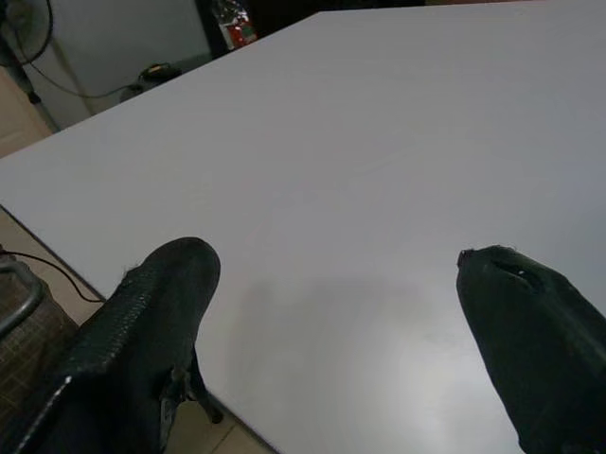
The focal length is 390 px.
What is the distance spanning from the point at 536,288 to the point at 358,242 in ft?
0.499

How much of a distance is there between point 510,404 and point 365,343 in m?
0.093

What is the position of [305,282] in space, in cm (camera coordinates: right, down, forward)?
(0.0, 3.0, 20.7)

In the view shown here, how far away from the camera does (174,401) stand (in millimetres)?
75

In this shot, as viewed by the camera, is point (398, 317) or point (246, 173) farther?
point (246, 173)

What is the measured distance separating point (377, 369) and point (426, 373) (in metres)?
0.020

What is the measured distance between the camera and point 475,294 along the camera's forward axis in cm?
9.5

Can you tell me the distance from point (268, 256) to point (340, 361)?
0.276 feet

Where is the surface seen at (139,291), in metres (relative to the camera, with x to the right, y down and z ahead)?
(-0.030, 0.012, 0.070)

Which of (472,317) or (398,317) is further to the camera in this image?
(398,317)

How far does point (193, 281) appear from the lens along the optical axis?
0.083 m

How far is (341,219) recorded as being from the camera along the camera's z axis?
0.803ft

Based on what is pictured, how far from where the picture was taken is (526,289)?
7.5 cm

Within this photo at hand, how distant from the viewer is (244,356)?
0.584ft

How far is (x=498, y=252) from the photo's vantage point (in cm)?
8.7

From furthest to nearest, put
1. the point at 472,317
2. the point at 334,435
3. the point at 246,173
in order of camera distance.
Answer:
1. the point at 246,173
2. the point at 334,435
3. the point at 472,317

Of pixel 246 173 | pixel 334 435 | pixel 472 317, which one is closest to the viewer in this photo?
pixel 472 317

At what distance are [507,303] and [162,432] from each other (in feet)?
0.236

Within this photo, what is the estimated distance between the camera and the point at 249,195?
0.290 m

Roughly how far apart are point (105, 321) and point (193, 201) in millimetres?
244

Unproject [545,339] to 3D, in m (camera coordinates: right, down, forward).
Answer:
(0.043, 0.020, 0.068)

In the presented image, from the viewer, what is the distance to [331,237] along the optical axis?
0.233 m

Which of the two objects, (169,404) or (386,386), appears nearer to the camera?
(169,404)
